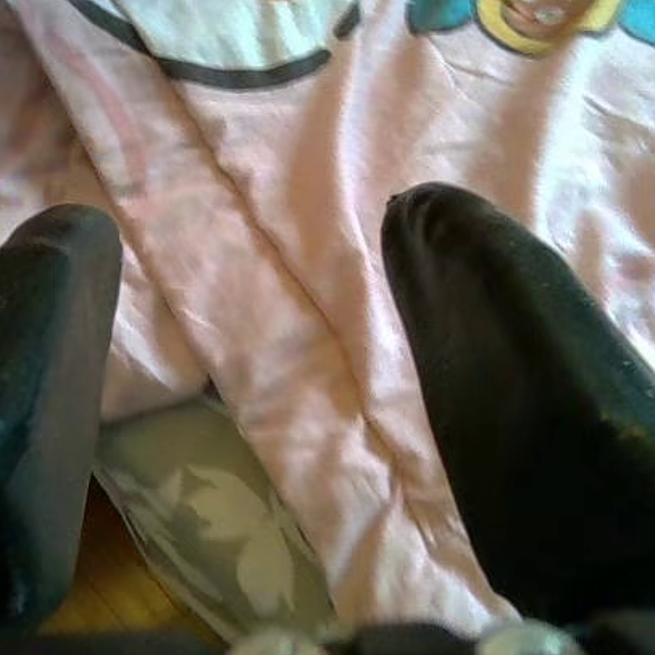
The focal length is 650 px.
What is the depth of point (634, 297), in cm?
27.1
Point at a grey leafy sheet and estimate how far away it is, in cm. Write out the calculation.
Location: (216, 525)
Opposite edges: (144, 414), (269, 623)
Size in pixels = √((269 - 144)² + (623 - 414)²) = 244 px
Actual size ≈ 11.4 cm
Depth = focal length · actual size / size in pixels = 650 · 11.4 / 244 = 30.4 cm
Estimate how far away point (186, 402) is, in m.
0.30
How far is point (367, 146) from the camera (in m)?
0.29
